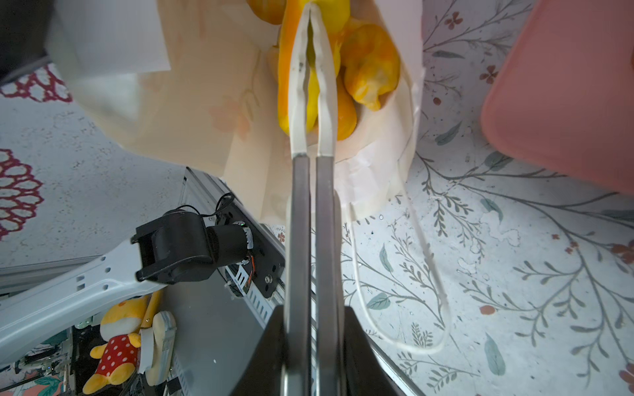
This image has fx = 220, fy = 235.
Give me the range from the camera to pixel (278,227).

approximately 0.350 metres

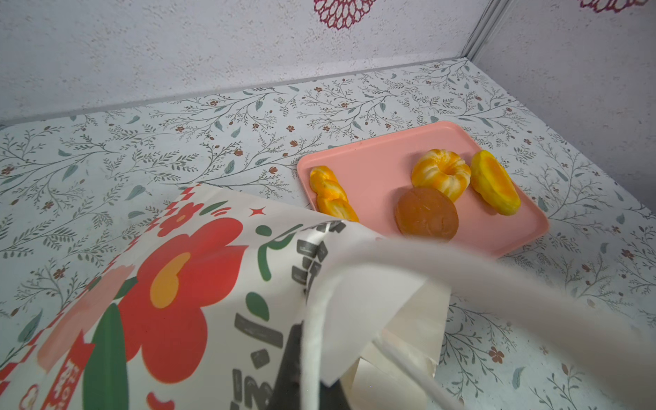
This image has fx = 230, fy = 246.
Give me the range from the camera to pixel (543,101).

approximately 0.671 metres

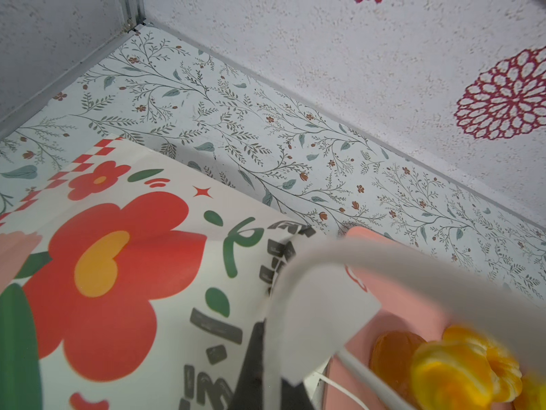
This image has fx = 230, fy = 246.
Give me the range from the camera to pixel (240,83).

approximately 0.461 metres

